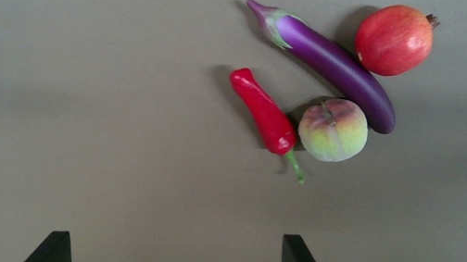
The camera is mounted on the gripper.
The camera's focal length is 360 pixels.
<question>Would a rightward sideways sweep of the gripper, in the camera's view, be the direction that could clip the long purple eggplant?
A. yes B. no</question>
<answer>A.</answer>
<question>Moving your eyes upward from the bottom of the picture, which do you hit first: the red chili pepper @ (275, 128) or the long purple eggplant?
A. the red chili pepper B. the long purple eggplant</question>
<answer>A.</answer>
